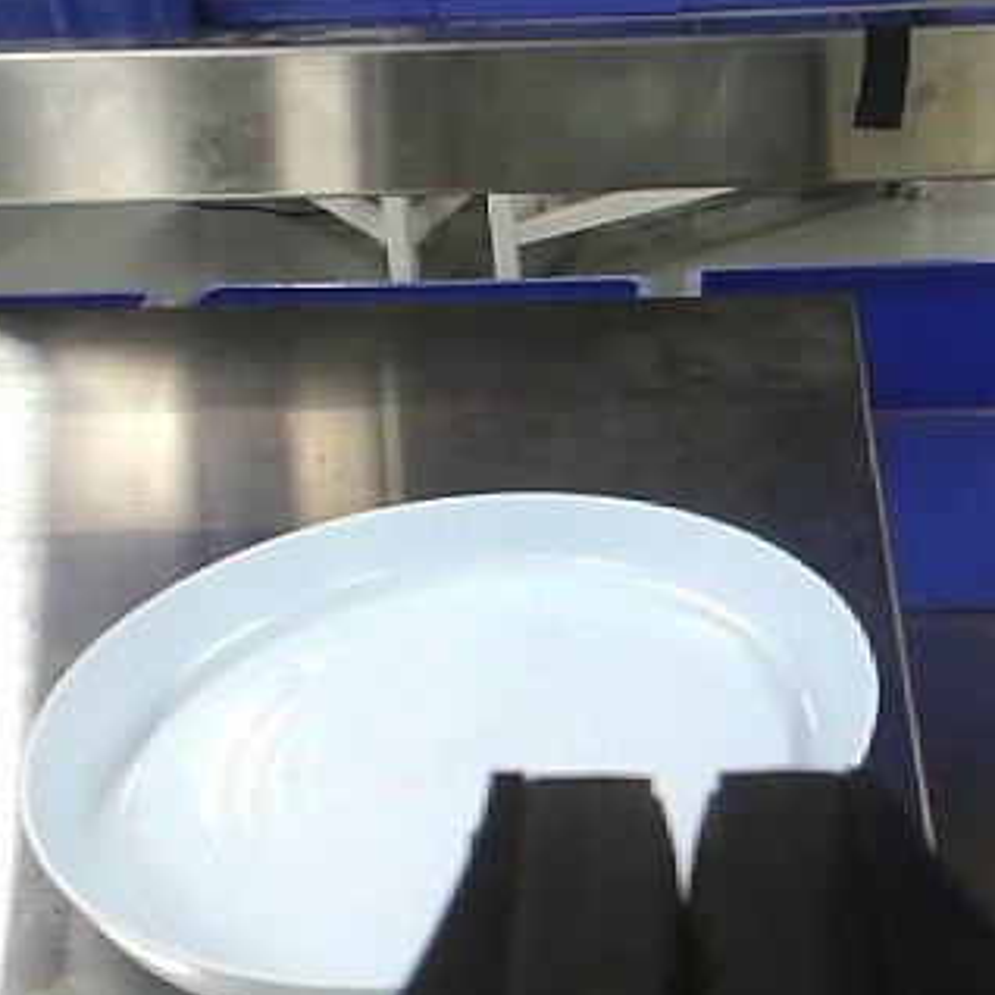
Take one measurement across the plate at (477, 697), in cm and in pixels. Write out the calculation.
Physical span ≈ 18.1 cm
Endpoints: (81, 906), (768, 545)
Span in pixels = sqrt((768 - 81)^2 + (906 - 545)^2) = 776 px
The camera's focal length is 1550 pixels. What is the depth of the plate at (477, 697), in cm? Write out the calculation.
Depth = focal length * physical span / span in pixels = 1550 * 18.1 / 776 = 36.2 cm
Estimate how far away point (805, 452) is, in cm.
49.7
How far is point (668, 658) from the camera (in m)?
0.386
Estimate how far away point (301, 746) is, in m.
0.361
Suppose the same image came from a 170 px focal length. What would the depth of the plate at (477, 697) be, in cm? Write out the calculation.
Depth = focal length * physical span / span in pixels = 170 * 18.1 / 776 = 4.0 cm
